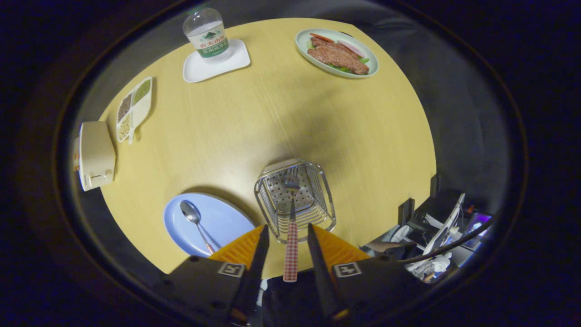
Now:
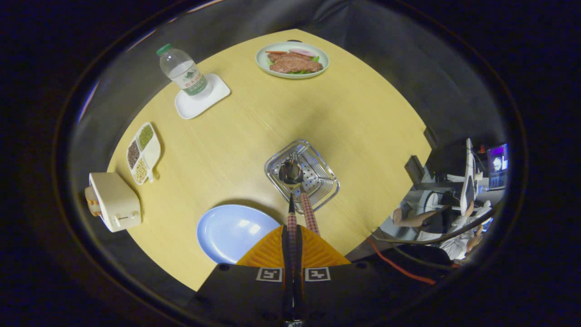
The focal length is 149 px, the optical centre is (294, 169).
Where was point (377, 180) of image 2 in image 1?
[366, 212]
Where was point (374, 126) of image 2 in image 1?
[391, 156]
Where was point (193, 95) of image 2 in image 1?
[205, 57]
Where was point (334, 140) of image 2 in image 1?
[344, 158]
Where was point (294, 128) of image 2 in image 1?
[305, 130]
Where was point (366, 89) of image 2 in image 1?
[401, 112]
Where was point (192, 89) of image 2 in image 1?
[206, 51]
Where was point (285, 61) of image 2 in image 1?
[329, 51]
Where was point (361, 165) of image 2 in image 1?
[358, 193]
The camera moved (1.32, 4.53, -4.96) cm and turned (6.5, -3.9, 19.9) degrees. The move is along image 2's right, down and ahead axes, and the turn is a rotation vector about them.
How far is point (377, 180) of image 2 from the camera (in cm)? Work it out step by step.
In image 1: (366, 212)
Lens distortion: too large to triangulate
Depth by eye ≈ 31.0 cm
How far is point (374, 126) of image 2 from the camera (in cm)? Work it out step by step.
In image 1: (391, 156)
Lens distortion: too large to triangulate
Depth by eye ≈ 31.8 cm
